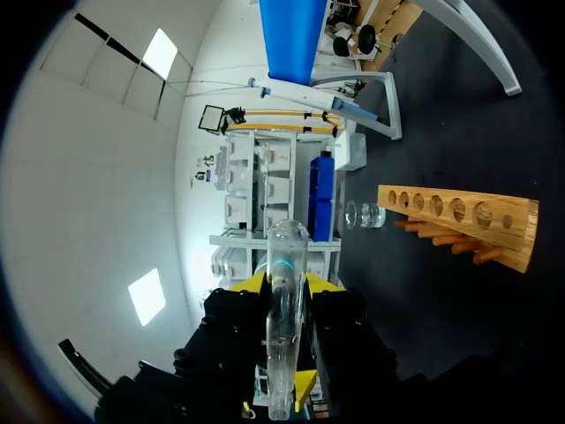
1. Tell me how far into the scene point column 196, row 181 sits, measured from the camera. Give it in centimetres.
It's about 237.7 cm away.
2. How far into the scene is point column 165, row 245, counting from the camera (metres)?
I'd say 2.178 m.
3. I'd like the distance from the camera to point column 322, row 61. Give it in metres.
The camera is 2.086 m from point column 322, row 61.
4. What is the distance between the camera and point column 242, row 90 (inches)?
87.5 in or so.
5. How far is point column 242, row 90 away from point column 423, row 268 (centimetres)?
Estimated: 276.9 cm.
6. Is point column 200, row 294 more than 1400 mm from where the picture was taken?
Yes
